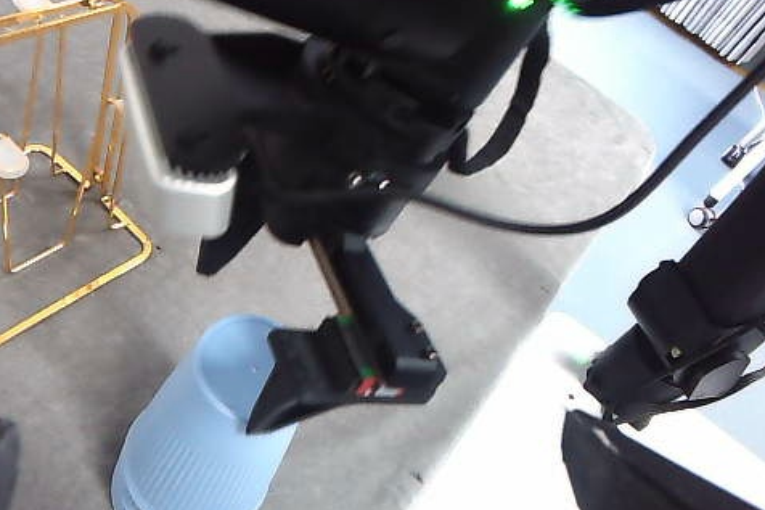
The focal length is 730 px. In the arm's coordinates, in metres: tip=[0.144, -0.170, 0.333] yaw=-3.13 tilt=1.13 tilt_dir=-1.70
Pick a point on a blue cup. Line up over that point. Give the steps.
Blue cup: at (190, 483)
Where the gripper would land: below the image
Offset right in the image ≈ 0.010 m
Offset up in the image ≈ 0.098 m
Image right, in the arm's axes = (cos(yaw), sin(yaw)) = (cos(-3.13), sin(-3.13)) = (-1.000, -0.012)
Image up, in the arm's axes = (-sin(yaw), cos(yaw)) = (0.012, -1.000)
Move = offset right * image right + offset up * image up = 0.010 * (-1.000, -0.012) + 0.098 * (0.012, -1.000) = (-0.009, -0.098) m
Goal = tip + move = (0.144, -0.170) + (-0.009, -0.098) = (0.135, -0.268) m
Length of the move = sqrt((-0.009)^2 + (-0.098)^2) = 0.098 m
Lined up before the move (within 0.02 m)? 0.098 >= 0.02, so no
